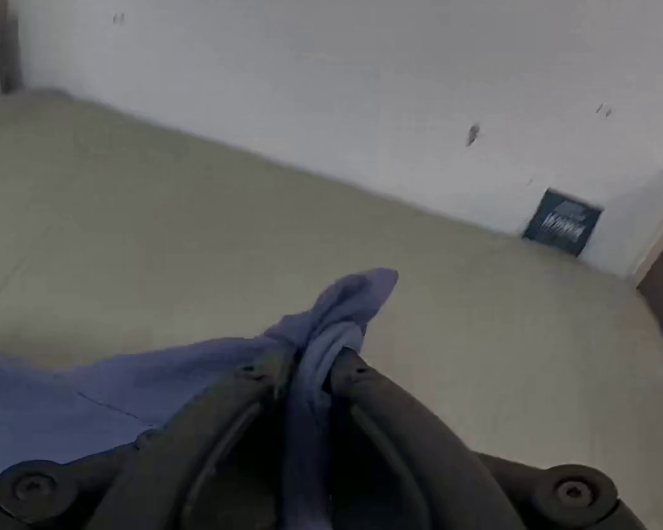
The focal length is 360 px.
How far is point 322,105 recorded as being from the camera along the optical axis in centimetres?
75.3

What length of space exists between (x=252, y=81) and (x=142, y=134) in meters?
0.32

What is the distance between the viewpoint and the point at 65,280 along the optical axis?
1.426 feet

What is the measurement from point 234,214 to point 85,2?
33.93 inches

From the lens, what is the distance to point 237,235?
1.962 ft

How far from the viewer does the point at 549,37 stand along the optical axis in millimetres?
532

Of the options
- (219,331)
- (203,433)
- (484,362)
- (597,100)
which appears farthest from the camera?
(597,100)

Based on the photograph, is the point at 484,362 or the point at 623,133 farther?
the point at 623,133

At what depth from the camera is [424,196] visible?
0.83 meters

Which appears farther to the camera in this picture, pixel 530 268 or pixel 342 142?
pixel 342 142

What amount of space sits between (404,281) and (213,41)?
27.43 inches

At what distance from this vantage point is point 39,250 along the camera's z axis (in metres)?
0.45

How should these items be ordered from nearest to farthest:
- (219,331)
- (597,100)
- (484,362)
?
(219,331) → (484,362) → (597,100)

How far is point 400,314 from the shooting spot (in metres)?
0.54

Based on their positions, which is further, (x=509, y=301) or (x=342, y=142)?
(x=342, y=142)

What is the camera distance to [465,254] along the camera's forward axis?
684 millimetres

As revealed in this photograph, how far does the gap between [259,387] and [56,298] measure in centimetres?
48.7

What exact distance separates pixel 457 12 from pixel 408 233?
46.3cm

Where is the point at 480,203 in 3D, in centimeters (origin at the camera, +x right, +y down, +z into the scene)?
(36.2, -13.8, 81.0)

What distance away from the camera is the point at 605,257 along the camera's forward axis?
80.1 cm

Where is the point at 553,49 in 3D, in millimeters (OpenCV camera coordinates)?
(468, -413, 545)

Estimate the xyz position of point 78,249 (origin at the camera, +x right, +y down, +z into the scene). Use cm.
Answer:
(-40.3, -0.7, 48.0)

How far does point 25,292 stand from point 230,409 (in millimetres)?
523
